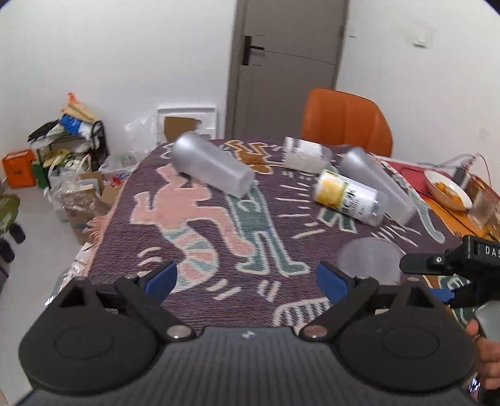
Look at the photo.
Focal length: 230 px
The gripper is over the frosted cup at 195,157 and must go to the bottle at 336,190. Which way across the image should it move, left or right? right
Scanning the image left to right, which of the bottle at 336,190 or the frosted cup would the arm reach last? the bottle
